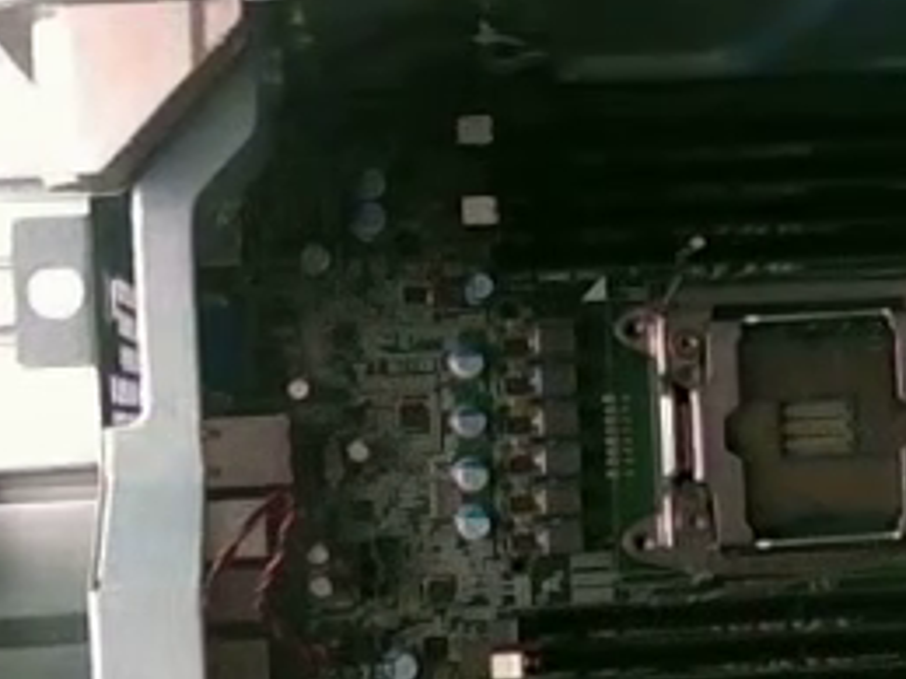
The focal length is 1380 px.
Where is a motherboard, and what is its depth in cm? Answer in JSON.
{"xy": [767, 582], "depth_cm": 35.9}
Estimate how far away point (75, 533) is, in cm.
37.5
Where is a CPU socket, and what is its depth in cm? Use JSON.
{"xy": [813, 404], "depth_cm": 35.8}
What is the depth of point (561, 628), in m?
0.357
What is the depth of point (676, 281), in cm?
35.6
